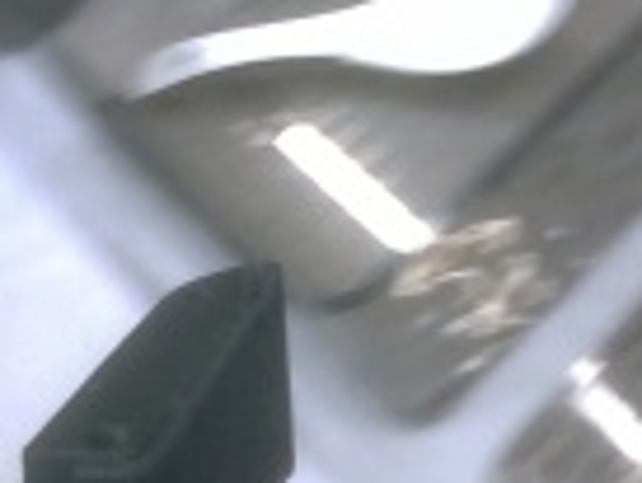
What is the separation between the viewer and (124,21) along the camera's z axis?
34.6cm

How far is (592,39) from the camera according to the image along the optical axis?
0.970 ft

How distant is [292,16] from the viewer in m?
0.329

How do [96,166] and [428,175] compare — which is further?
[96,166]

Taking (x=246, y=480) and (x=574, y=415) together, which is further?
(x=574, y=415)

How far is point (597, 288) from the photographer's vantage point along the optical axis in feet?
0.848

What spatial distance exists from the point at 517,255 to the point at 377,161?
0.171 ft

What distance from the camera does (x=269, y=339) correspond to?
9.2cm

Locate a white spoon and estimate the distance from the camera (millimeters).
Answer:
[386,25], 300 millimeters

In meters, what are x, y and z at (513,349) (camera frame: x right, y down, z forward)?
(0.049, 0.028, 0.257)

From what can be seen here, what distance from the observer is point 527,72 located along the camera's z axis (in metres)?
0.296

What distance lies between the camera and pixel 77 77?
0.341 m

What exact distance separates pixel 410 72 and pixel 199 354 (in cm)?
23.5

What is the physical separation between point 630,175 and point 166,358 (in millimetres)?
212

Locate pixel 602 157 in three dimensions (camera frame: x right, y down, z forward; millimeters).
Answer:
(78, -23, 275)

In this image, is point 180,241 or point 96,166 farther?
point 96,166

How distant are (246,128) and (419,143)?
53 mm

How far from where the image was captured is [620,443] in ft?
0.780
